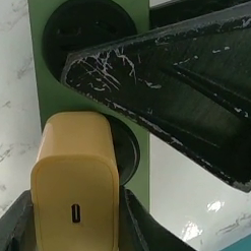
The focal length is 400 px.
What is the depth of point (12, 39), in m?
0.226
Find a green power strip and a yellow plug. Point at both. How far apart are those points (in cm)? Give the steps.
Green power strip: at (87, 8), depth ≈ 14.4 cm
Yellow plug: at (75, 200), depth ≈ 12.7 cm
Gap across the image ≈ 6.7 cm
Depth gap = 14.4 - 12.7 = 1.7 cm
Straight-line distance = √(gap across the image² + depth gap²) = √(6.7² + 1.7²) = 6.9 cm
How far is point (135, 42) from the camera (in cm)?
13.8
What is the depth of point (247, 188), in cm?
14.3
